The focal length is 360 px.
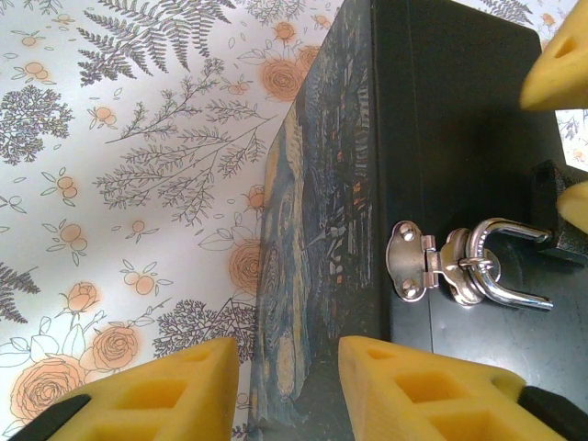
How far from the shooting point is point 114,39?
11.52 inches

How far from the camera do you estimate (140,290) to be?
24.4 centimetres

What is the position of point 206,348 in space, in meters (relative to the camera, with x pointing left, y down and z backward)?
(0.021, 0.030, -0.083)

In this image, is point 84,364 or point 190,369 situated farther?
point 84,364

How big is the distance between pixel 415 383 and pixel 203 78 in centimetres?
30.0

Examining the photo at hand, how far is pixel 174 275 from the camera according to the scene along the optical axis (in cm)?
25.3

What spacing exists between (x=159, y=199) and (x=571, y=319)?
0.248 metres

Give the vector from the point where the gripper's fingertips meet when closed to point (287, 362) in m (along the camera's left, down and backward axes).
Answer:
(0.007, 0.032, -0.075)

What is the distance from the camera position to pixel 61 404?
61mm

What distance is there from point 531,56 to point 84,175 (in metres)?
0.276

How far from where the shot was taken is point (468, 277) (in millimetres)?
102

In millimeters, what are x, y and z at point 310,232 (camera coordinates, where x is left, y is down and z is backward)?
(-6, 5, -159)

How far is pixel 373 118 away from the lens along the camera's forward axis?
114 mm

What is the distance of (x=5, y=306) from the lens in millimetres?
221

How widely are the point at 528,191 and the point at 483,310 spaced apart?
0.050m

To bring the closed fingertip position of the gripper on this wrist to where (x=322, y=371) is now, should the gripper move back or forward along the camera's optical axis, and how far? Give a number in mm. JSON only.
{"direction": "forward", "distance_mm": 31}

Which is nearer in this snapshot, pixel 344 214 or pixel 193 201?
pixel 344 214

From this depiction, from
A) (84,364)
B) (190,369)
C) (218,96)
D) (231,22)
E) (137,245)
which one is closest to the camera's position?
(190,369)

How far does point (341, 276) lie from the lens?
12.1 centimetres

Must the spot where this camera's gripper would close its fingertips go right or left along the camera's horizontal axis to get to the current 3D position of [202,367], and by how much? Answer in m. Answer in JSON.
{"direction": "left", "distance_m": 0.021}

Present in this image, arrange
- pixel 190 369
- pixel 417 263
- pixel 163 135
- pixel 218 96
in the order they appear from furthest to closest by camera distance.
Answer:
pixel 218 96, pixel 163 135, pixel 417 263, pixel 190 369

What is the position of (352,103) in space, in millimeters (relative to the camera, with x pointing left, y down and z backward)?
(-20, -43, -132)

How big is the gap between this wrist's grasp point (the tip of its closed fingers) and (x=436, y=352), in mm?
36

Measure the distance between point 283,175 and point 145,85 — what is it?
154mm

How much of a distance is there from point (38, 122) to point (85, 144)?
36 millimetres

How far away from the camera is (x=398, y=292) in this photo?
0.096m

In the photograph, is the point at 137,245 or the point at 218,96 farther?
the point at 218,96
